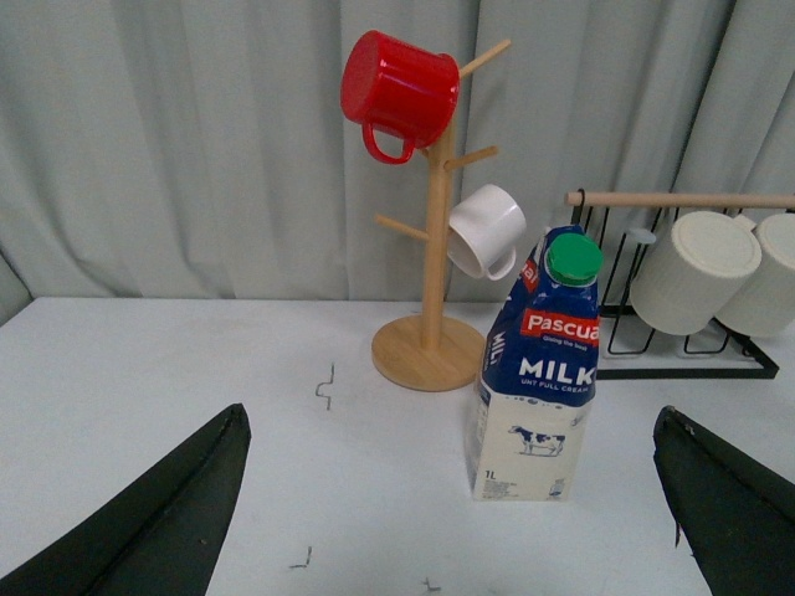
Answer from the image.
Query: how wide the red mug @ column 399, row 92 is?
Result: roughly 3.5 inches
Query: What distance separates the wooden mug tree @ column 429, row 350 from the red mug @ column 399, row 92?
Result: roughly 10.6 inches
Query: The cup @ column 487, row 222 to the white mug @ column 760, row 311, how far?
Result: roughly 10.6 inches
